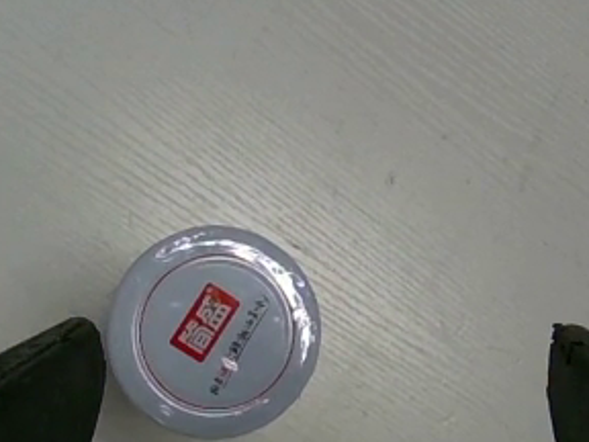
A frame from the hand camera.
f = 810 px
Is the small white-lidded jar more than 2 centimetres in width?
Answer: yes
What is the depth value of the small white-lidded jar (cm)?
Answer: 22.7 centimetres
